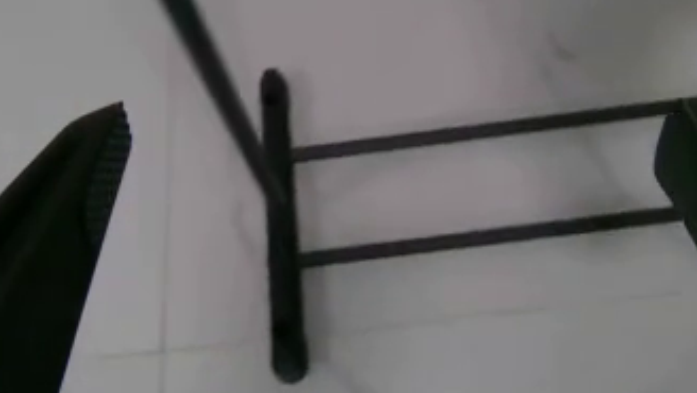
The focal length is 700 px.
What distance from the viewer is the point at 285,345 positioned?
0.777 meters

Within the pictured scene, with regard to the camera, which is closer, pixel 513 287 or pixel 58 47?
pixel 513 287

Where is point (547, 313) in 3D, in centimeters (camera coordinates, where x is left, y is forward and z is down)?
(-22.4, 80.2, 13.1)

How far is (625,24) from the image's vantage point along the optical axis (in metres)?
0.956

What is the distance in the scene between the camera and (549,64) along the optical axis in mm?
938

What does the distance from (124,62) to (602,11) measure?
0.688m

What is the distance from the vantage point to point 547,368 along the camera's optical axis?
77.7cm

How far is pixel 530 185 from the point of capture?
0.867 metres

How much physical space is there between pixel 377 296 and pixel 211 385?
213mm

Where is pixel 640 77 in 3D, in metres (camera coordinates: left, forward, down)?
(-0.388, 0.920, -0.160)

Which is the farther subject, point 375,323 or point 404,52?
point 404,52

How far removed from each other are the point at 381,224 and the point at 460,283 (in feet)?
0.387

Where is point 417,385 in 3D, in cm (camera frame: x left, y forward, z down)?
(-7.5, 78.1, 20.6)

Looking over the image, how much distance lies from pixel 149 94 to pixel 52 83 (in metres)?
0.151

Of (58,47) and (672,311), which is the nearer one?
(672,311)

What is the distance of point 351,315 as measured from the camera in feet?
2.682

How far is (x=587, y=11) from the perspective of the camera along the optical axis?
0.969 metres

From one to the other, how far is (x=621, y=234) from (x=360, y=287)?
1.036 feet

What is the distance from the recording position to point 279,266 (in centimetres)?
80.9

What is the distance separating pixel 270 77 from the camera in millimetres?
920

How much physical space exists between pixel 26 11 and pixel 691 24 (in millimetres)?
977
